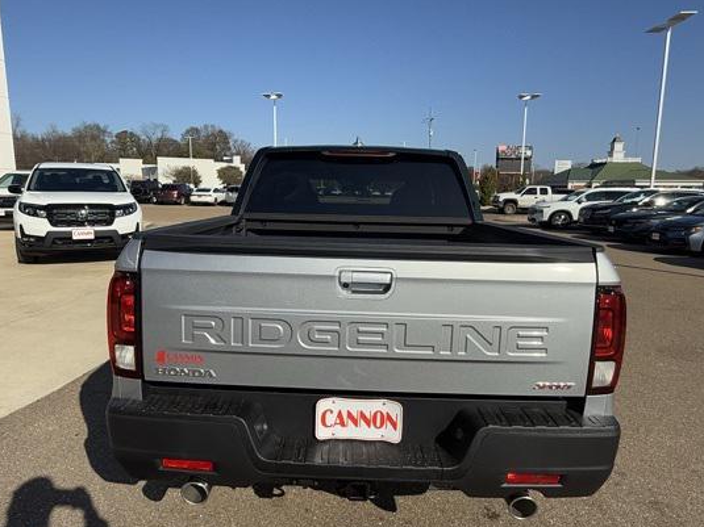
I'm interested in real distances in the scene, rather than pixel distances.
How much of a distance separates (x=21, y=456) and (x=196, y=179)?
263ft

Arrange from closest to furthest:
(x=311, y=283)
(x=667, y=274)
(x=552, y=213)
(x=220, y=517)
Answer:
(x=311, y=283) → (x=220, y=517) → (x=667, y=274) → (x=552, y=213)

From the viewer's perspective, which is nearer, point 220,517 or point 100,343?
point 220,517

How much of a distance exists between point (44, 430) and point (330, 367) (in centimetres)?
251

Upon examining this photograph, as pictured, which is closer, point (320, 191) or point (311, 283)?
point (311, 283)

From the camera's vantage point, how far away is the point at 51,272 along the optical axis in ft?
29.3

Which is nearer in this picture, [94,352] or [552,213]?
[94,352]

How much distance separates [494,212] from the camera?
36440mm

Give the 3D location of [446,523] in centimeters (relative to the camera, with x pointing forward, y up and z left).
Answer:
(258, -130, -47)

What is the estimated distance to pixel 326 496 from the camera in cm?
277

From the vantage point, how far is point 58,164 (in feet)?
33.9

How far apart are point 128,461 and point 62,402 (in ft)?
7.33

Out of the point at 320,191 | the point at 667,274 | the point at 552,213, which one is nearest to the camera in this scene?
the point at 320,191

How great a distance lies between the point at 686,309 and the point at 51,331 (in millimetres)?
8293

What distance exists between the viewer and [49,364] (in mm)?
4561

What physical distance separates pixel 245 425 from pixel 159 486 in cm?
125

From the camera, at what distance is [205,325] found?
197cm

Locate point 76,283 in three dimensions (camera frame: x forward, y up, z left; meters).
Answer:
(8.07, -0.31, 4.38)

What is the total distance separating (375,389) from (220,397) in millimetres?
631

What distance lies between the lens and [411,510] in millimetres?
2675

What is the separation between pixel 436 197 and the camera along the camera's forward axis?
12.2 feet

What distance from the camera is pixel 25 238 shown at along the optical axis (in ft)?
29.5

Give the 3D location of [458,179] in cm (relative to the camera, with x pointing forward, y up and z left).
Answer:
(371, 60, -76)
